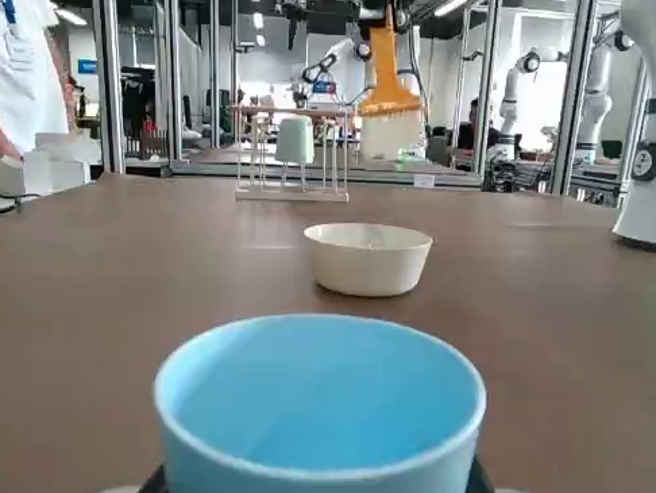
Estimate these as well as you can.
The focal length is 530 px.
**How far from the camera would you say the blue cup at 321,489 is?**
I'd estimate 8 centimeters.

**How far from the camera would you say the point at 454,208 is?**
I'd estimate 105 centimeters.

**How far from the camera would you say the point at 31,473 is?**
I'd estimate 21 centimeters.

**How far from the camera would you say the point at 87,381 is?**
I'd estimate 29 centimeters.

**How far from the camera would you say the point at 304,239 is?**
I'd estimate 68 centimeters.

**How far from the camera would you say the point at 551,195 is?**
I'd estimate 141 centimeters.

